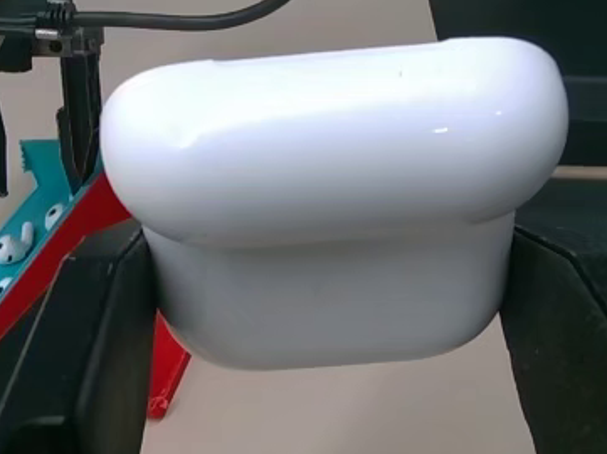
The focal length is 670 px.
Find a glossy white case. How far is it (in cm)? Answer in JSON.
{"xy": [325, 200], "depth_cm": 7.3}
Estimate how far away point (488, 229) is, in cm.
8.3
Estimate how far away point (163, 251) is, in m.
0.087
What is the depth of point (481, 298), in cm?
8.9
